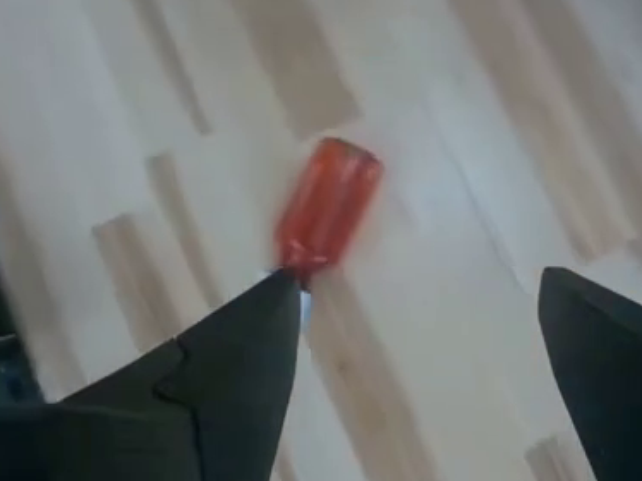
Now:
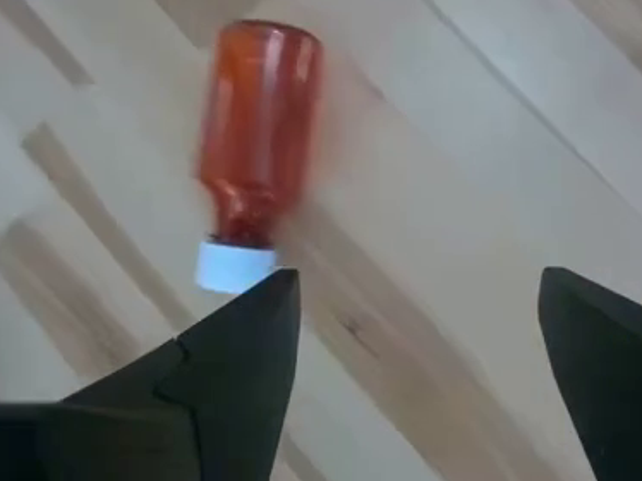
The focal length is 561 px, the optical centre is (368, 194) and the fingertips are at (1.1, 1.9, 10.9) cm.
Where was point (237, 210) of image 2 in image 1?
[294, 260]
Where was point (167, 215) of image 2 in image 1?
[237, 246]
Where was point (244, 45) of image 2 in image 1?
[334, 153]
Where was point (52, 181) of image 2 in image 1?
[160, 195]
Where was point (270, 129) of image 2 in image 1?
[333, 214]
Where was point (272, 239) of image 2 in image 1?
[310, 287]
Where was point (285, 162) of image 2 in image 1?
[335, 238]
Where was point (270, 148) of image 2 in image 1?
[329, 226]
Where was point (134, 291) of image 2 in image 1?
[196, 294]
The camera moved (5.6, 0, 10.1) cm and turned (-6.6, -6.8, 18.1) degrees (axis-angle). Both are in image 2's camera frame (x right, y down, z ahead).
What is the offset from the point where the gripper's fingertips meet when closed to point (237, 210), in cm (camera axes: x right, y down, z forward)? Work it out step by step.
Match in image 1: (294, 260)
Lens distortion: small
With the camera's turn undone = (294, 260) rotated by (6.6, 6.8, -18.1) degrees = (374, 205)
Shift in x = 374 - 237 = 137 px
Pixels from centre = 374 - 368 = 6 px
Depth = (focal length * move right - pixels from centre * move ahead) / shift = (561 * 5.6 - 6 * 10.1) / 137 = (3141.6 - 60.6) / 137 = 3081 / 137 = 22.5 cm
Right of the camera = (x - centre x) * depth / focal length = (237 - 368) * 22.5 / 561 = -5.3 cm
Down from the camera = (y - centre y) * depth / focal length = (210 - 194) * 22.5 / 561 = 0.6 cm
Offset = (right, down, depth) - fingertips = (-5.3, 0.6, 22.5) - (1.1, 1.9, 10.9) = (-6.4, -1.3, 11.6) cm
Would closing now pinch that exact spot? no
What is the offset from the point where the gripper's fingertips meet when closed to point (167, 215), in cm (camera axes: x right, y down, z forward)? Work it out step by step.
Match in image 1: (237, 246)
Lens distortion: small
With the camera's turn undone = (237, 246) rotated by (6.6, 6.8, -18.1) degrees = (317, 209)
Shift in x = 317 - 167 = 150 px
Pixels from centre = 317 - 368 = -51 px
Depth = (focal length * move right - pixels from centre * move ahead) / shift = (561 * 5.6 - (-51) * 10.1) / 150 = (3141.6 - (-515.1)) / 150 = 3656.7 / 150 = 24.4 cm
Right of the camera = (x - centre x) * depth / focal length = (167 - 368) * 24.4 / 561 = -8.7 cm
Down from the camera = (y - centre y) * depth / focal length = (215 - 194) * 24.4 / 561 = 0.9 cm
Offset = (right, down, depth) - fingertips = (-8.7, 0.9, 24.4) - (1.1, 1.9, 10.9) = (-9.8, -1.0, 13.5) cm
Would closing now pinch that exact spot? no
